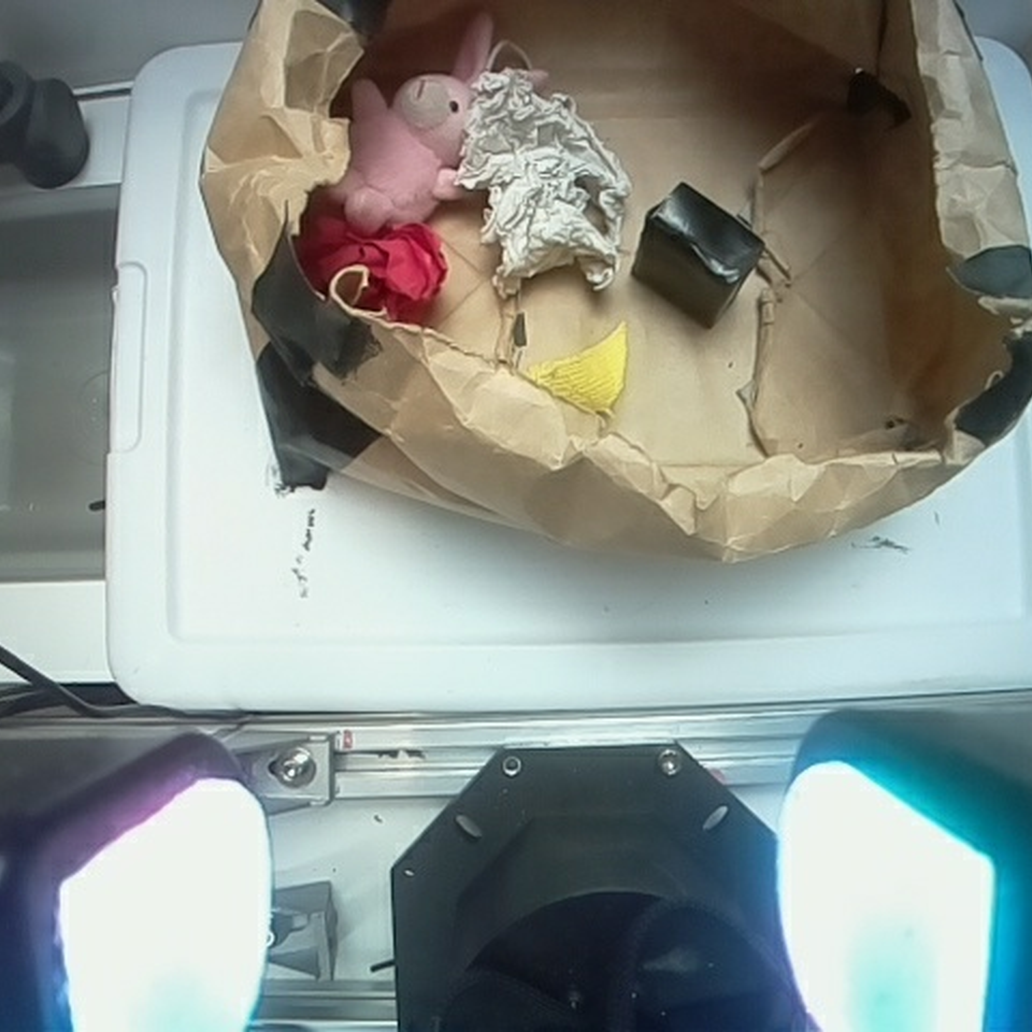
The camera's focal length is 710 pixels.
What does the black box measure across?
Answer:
4.3 cm.
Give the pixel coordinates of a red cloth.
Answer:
(383,265)
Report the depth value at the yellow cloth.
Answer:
27.1 cm.
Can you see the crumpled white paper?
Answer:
Yes.
